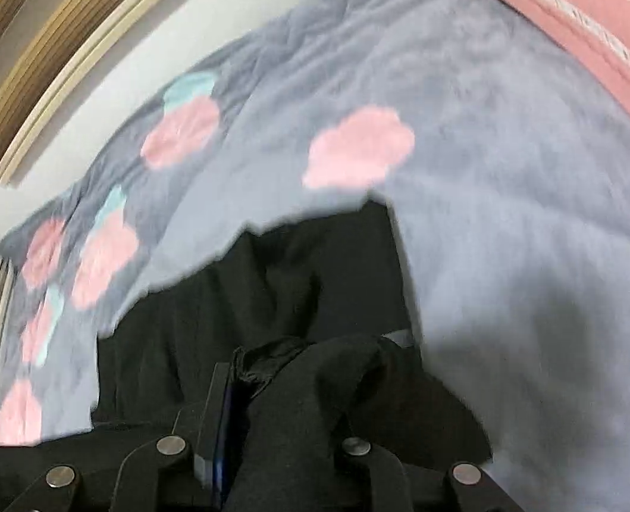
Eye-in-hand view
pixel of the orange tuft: no orange tuft visible
quilt position in the image: (500, 183)
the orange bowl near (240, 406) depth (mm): not in this picture
